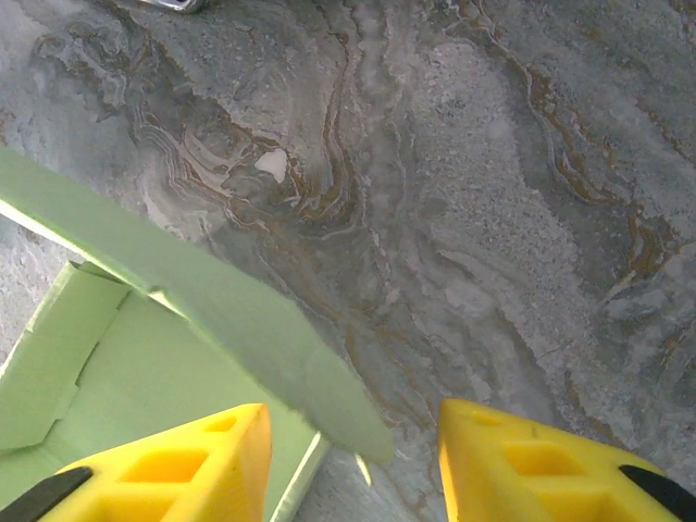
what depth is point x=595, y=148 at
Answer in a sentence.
It's about 215 mm away.

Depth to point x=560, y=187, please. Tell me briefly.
Approximately 214 mm.

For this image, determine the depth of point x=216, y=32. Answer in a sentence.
That's 282 mm.

